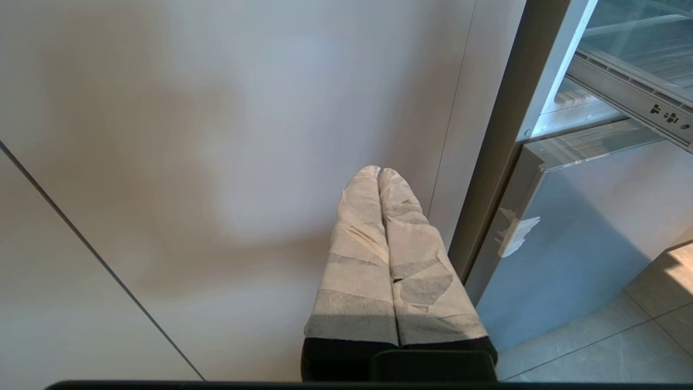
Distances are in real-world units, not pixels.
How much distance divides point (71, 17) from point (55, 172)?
5.79 inches

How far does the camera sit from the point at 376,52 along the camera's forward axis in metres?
0.358

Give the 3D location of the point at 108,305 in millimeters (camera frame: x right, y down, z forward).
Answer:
(-320, 146, 477)

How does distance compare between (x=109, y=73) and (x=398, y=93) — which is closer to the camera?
(x=109, y=73)

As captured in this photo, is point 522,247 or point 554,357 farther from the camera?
point 554,357

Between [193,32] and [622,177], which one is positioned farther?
[622,177]

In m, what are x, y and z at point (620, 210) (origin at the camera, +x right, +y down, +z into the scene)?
(0.505, 0.024, 0.641)

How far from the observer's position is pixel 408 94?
0.410 m

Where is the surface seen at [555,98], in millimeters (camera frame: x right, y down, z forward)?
(295, -139, 490)

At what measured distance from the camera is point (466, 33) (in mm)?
381

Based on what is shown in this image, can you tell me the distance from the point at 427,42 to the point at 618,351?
48.70 inches

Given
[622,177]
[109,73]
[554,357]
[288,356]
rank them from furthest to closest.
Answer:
[554,357] > [288,356] > [622,177] > [109,73]

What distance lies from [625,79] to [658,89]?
0.038 meters

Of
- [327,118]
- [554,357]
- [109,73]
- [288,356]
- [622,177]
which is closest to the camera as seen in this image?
[109,73]

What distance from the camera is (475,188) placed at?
2.000 feet

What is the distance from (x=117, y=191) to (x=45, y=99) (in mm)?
106

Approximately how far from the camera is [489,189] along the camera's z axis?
1.911 ft

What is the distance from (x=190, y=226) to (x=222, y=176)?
0.084m

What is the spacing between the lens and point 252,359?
754mm

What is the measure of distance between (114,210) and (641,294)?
1.578m

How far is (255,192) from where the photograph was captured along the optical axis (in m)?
0.429

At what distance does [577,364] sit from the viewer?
106.9 cm

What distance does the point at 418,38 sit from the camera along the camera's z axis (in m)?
0.364
